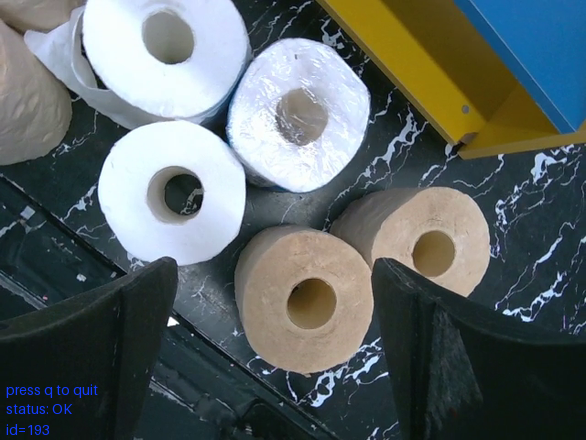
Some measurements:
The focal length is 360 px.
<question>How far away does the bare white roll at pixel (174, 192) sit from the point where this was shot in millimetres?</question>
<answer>about 353 mm</answer>
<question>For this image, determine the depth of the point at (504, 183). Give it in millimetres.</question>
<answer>about 436 mm</answer>
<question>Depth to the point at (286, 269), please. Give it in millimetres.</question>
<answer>about 274 mm</answer>
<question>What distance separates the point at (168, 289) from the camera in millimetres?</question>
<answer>about 138 mm</answer>
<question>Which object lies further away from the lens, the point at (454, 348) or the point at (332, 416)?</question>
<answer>the point at (332, 416)</answer>
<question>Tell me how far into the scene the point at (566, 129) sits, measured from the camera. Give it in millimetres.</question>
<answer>about 282 mm</answer>
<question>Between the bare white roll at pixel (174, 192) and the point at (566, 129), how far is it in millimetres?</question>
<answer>about 343 mm</answer>
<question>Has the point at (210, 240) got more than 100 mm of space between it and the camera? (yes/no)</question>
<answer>yes</answer>
